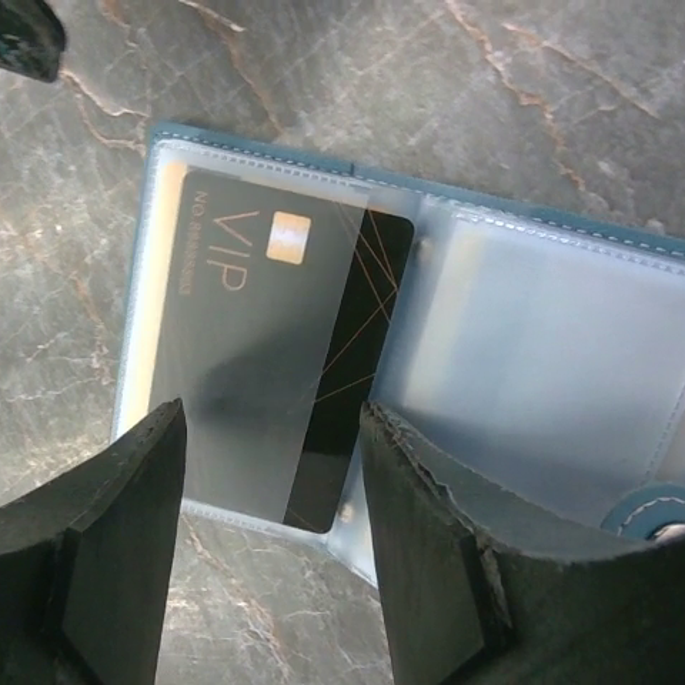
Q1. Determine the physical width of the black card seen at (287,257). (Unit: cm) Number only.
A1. 5.5

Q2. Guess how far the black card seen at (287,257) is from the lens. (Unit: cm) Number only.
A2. 14.7

